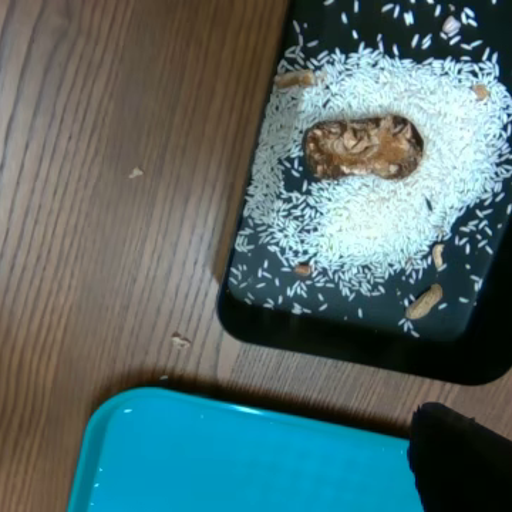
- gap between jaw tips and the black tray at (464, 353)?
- 28 centimetres.
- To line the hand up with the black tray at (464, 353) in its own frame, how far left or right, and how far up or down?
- Right: 18 centimetres / down: 12 centimetres.
